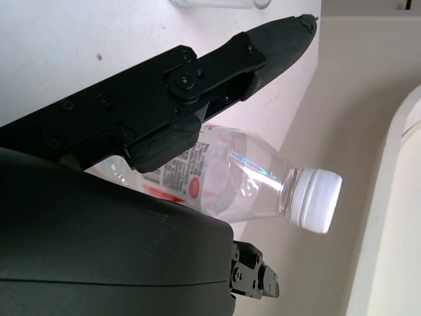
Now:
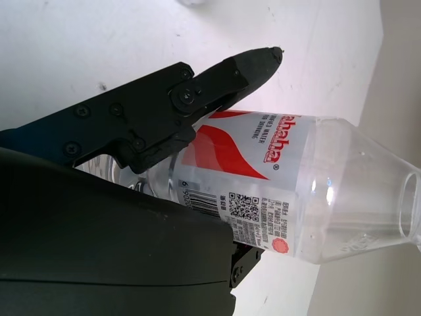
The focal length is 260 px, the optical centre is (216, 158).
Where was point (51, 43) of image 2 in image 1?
[67, 12]
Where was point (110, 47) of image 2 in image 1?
[111, 25]
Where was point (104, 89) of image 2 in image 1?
[100, 59]
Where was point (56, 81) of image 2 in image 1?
[65, 44]
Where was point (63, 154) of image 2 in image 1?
on the gripper
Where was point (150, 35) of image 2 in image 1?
[142, 23]
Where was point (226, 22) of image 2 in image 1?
[201, 26]
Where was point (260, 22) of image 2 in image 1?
[227, 31]
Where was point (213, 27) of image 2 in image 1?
[191, 27]
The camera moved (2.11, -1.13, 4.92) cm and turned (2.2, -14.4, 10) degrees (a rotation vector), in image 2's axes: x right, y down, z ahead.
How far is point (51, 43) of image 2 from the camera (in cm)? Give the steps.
Same point in image 1: (67, 12)
Lens distortion: small
With the camera's turn undone = (67, 12) rotated by (-2.2, 14.4, -10) degrees = (127, 59)
Disparity in x = 127 - 51 = 76 px
Pixels from centre = 127 - 216 = -89 px
Depth = (focal length * move right - pixels from centre * move ahead) / disparity = (260 * 2.11 - (-89) * 4.92) / 76 = (548.6 - (-437.88)) / 76 = 986.48 / 76 = 13.0 cm
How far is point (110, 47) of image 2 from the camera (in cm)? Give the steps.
Same point in image 1: (111, 25)
Lens distortion: small
With the camera's turn undone = (111, 25) rotated by (-2.2, 14.4, -10) degrees = (164, 59)
Disparity in x = 164 - 110 = 54 px
Pixels from centre = 164 - 216 = -52 px
Depth = (focal length * move right - pixels from centre * move ahead) / disparity = (260 * 2.11 - (-52) * 4.92) / 54 = (548.6 - (-255.84)) / 54 = 804.44 / 54 = 14.9 cm
